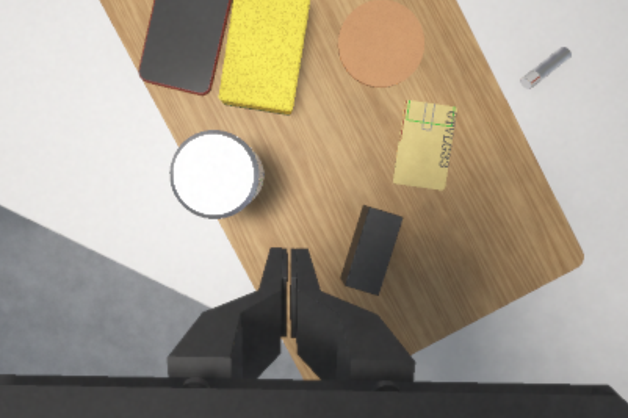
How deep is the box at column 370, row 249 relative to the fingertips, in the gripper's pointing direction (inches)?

9

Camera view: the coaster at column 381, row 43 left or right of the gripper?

right

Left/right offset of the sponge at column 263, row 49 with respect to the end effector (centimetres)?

2 to the left

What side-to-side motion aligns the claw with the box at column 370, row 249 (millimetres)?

79 to the right

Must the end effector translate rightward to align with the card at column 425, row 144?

yes

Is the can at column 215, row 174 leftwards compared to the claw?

yes

